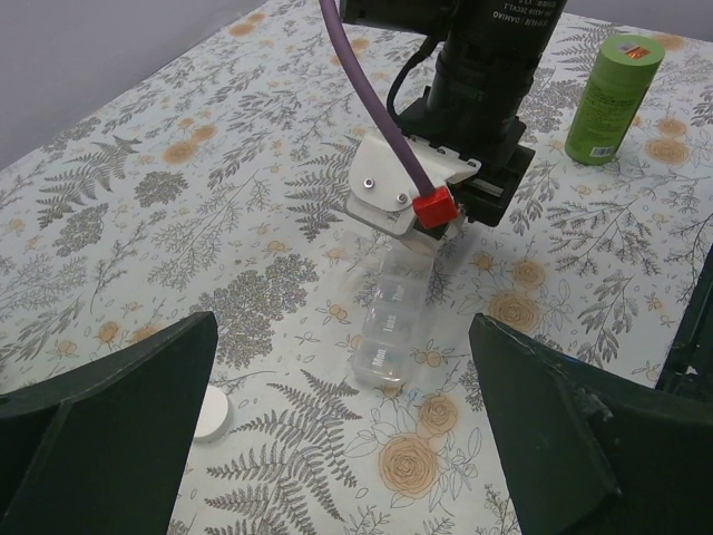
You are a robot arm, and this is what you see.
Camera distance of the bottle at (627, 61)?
Roughly 14.0in.

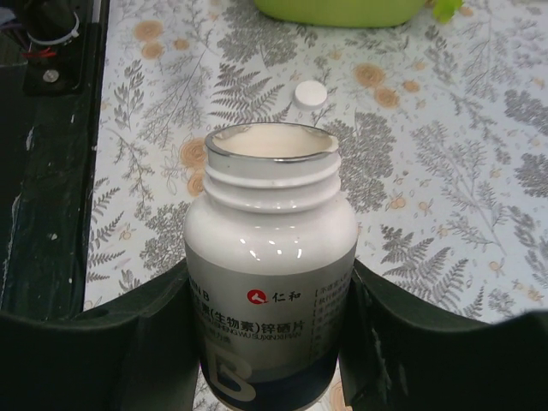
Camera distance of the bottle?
Roughly 3.0in.

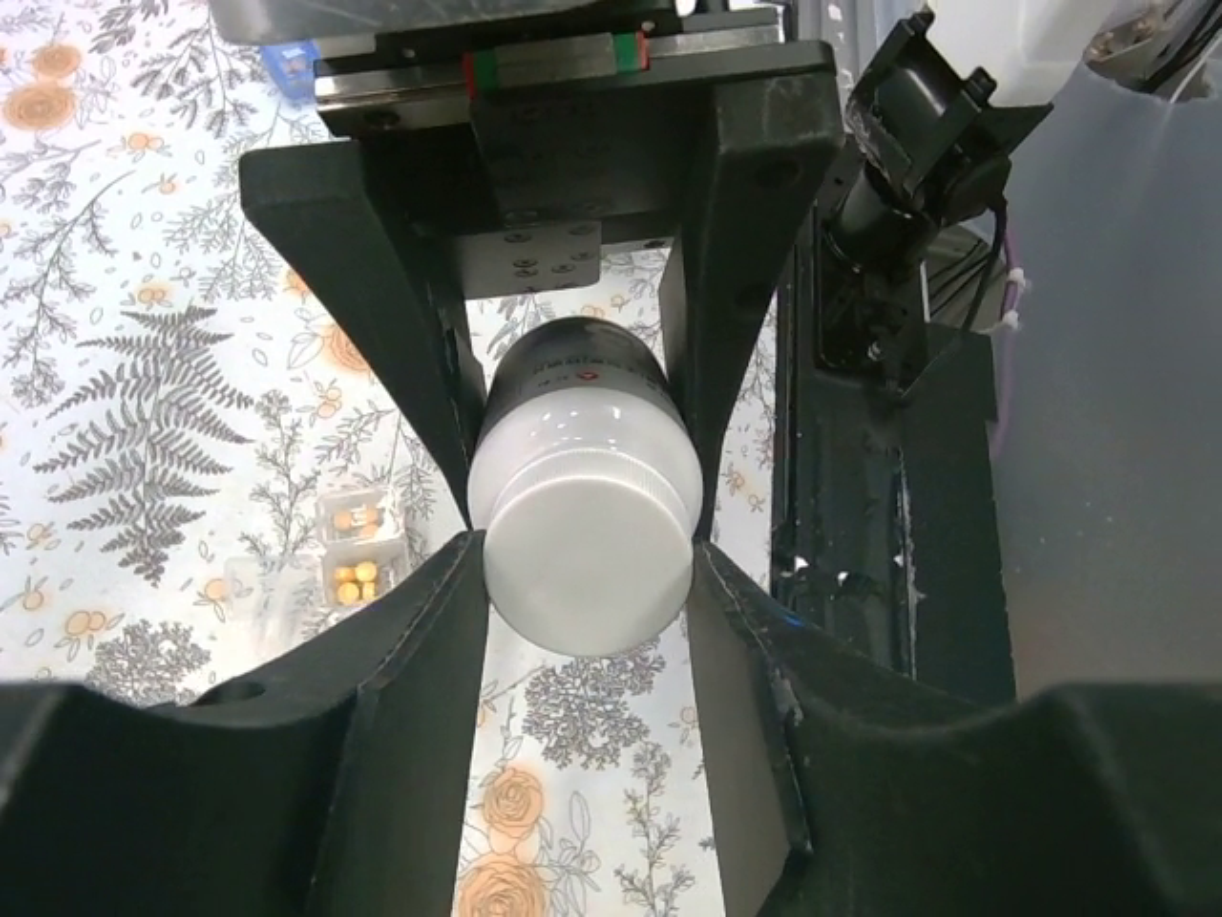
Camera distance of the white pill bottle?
Roughly 5.2in.

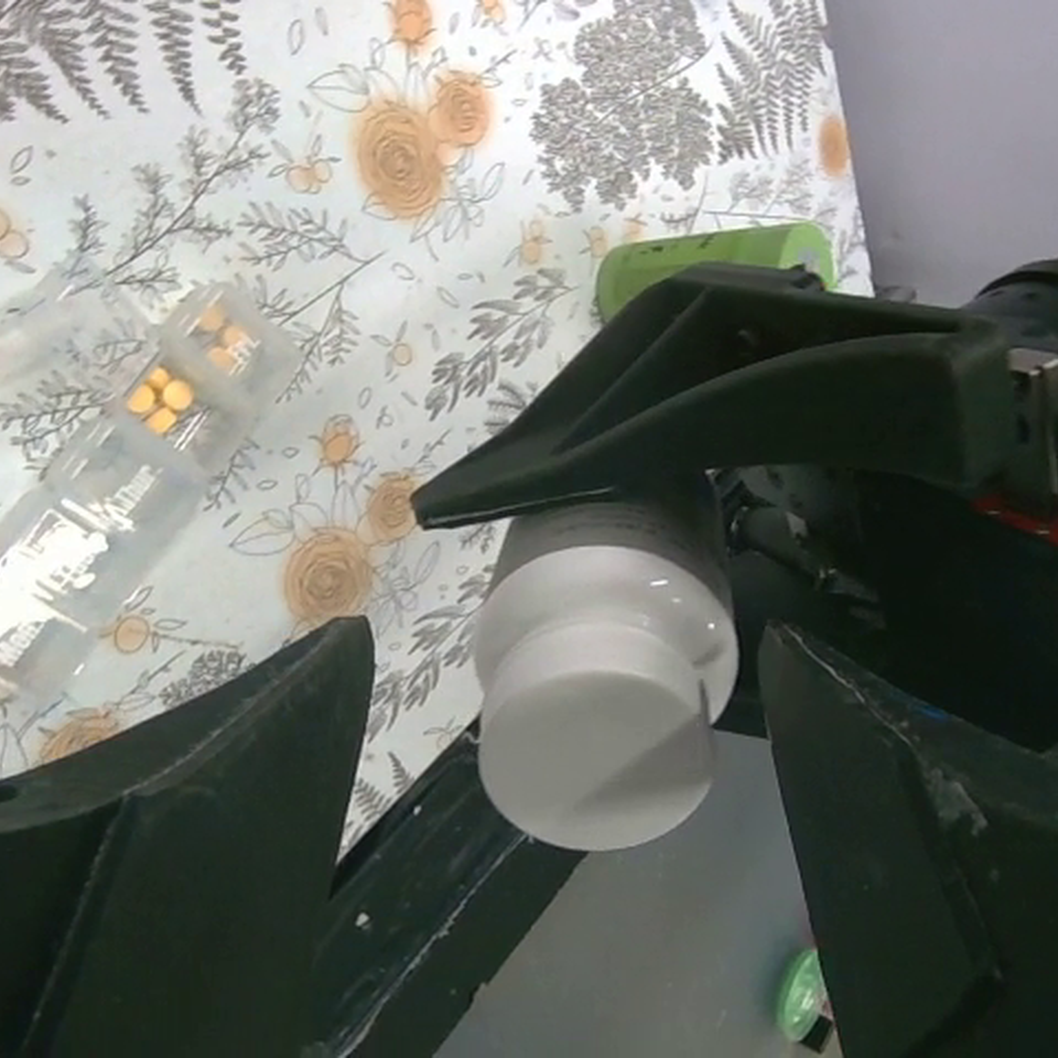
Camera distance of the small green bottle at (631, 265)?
Roughly 16.8in.

